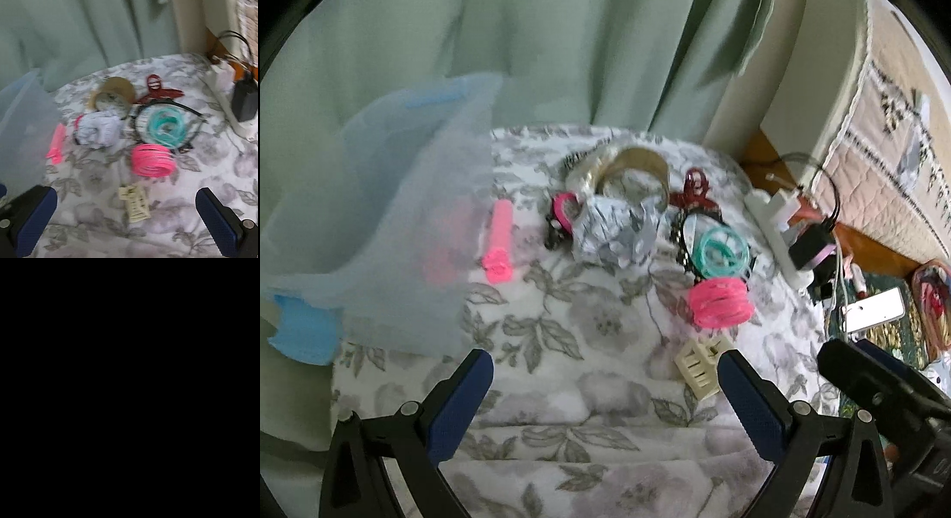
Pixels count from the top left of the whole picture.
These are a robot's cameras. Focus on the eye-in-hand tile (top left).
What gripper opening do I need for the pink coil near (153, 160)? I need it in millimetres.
68 mm.

